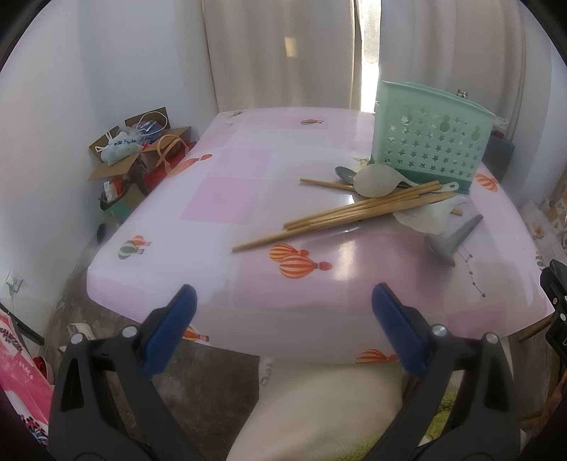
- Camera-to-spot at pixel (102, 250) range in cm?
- I'd estimate 23.1 centimetres.
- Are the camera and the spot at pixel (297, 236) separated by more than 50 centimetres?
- no
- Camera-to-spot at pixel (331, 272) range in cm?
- The depth is 18.8 centimetres.
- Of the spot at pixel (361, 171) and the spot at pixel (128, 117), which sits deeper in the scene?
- The spot at pixel (128, 117) is further.
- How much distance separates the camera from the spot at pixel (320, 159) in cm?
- Close to 33.4 centimetres.
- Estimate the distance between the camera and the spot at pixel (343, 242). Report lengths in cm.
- It's roughly 21.1 centimetres from the lens.
